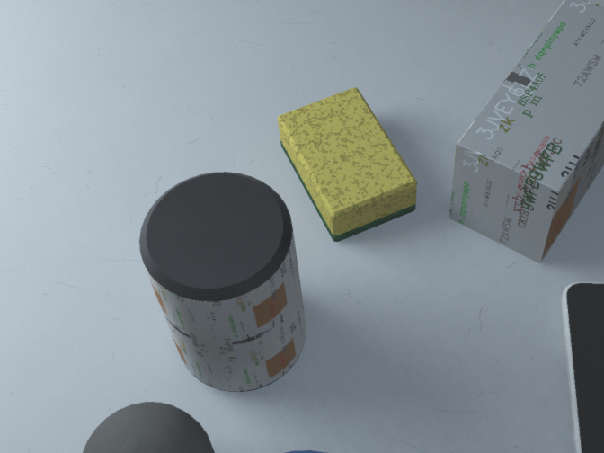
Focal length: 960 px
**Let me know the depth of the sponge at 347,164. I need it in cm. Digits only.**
57.4

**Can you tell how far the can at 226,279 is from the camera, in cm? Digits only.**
44.2

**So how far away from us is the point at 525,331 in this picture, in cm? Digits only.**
53.8

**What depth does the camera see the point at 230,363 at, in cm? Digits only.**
49.5

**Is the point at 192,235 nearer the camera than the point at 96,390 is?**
yes

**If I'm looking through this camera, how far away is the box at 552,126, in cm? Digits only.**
52.4

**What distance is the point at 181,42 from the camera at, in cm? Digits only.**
68.2

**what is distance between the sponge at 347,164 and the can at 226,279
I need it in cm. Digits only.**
15.9

